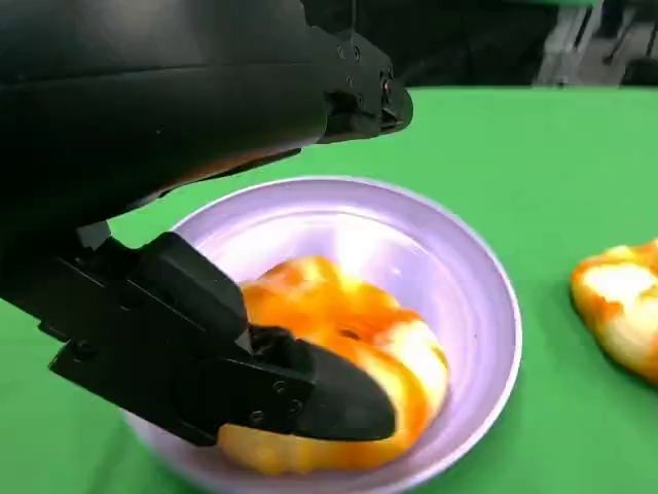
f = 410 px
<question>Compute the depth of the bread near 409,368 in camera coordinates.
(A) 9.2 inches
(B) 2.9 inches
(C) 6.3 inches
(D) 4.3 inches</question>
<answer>(C)</answer>
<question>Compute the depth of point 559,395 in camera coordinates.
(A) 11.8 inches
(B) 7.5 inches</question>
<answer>(B)</answer>
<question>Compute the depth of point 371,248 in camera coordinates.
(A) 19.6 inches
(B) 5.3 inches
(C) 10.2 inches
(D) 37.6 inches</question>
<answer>(C)</answer>
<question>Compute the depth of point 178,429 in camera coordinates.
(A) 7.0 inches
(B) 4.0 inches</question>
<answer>(B)</answer>
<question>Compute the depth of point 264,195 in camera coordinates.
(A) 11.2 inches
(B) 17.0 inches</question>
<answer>(A)</answer>
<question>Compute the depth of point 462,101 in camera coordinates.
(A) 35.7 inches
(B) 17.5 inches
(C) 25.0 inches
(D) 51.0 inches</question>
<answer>(B)</answer>
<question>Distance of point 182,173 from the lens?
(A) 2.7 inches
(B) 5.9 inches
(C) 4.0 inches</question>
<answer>(A)</answer>
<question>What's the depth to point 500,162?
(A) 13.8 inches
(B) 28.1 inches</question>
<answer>(A)</answer>
